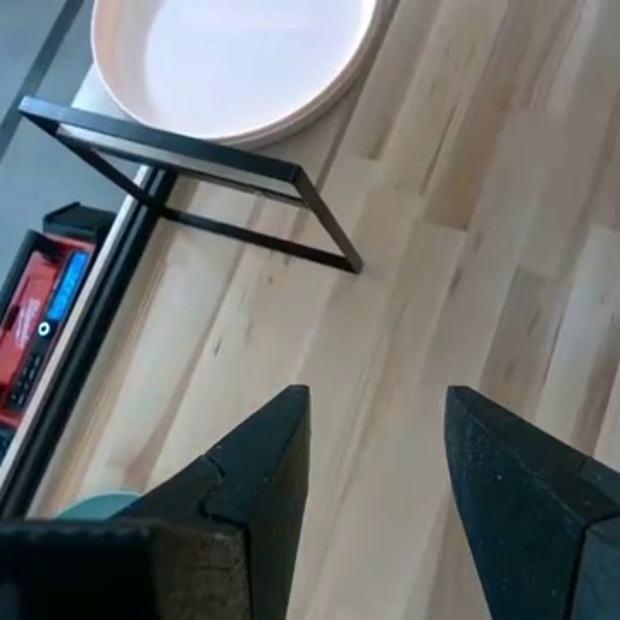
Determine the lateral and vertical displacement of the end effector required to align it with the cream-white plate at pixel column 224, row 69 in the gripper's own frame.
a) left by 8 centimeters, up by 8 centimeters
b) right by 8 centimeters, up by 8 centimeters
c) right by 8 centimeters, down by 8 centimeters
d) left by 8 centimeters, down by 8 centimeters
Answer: a
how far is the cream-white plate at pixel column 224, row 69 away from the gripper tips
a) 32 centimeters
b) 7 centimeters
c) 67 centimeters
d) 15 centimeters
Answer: a
